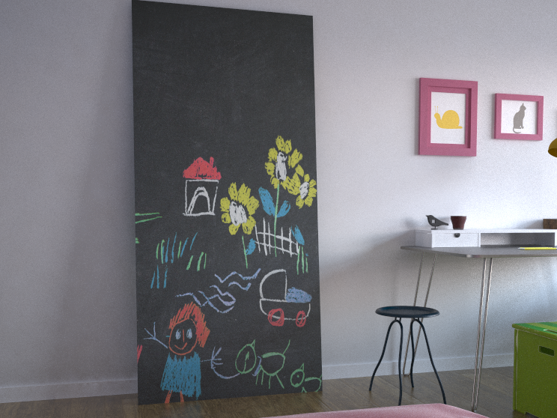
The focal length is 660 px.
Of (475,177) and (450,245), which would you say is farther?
(475,177)

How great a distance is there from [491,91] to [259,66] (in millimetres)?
1444

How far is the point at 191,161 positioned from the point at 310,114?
2.29 feet

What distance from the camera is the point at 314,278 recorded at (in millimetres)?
3519

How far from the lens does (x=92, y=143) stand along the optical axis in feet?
11.1

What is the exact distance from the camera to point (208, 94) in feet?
11.4

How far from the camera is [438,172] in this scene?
390 cm

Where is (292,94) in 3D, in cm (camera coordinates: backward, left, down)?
(-359, -7, -61)

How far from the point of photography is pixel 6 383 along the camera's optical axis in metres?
3.27

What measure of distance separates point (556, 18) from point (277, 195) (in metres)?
2.12

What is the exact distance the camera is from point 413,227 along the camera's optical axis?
3.86 metres

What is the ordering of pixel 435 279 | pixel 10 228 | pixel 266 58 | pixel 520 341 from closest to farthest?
pixel 520 341 < pixel 10 228 < pixel 266 58 < pixel 435 279

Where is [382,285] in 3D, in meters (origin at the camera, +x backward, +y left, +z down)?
(-3.81, -0.60, 0.44)

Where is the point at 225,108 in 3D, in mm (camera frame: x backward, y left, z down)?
(-3484, 273, -517)

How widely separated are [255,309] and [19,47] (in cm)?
174

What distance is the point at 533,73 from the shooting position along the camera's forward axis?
4.07m

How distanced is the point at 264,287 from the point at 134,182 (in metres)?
0.86

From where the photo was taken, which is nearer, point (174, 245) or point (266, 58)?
point (174, 245)

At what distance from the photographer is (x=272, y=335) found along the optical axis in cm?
343

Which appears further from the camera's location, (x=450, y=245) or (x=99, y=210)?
(x=450, y=245)

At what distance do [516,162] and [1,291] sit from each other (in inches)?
118

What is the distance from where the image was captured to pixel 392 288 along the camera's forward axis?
3824 millimetres

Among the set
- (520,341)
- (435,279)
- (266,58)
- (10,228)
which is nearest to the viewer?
(520,341)
